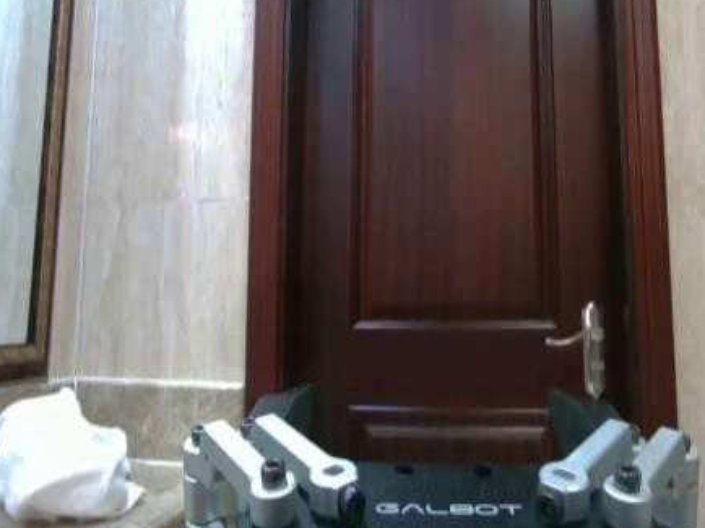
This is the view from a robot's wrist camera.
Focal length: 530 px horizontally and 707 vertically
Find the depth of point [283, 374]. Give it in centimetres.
I'd estimate 104.0 centimeters.
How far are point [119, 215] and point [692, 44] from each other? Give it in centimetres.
Somewhere around 117.1 centimeters.
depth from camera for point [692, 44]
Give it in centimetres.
Roughly 93.5 centimeters.
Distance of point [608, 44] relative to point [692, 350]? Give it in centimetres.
Somewhere around 48.2 centimeters.
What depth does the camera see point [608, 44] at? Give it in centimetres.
Roughly 102.4 centimeters from the viewpoint.
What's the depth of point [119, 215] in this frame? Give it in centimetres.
Roughly 113.6 centimeters from the viewpoint.
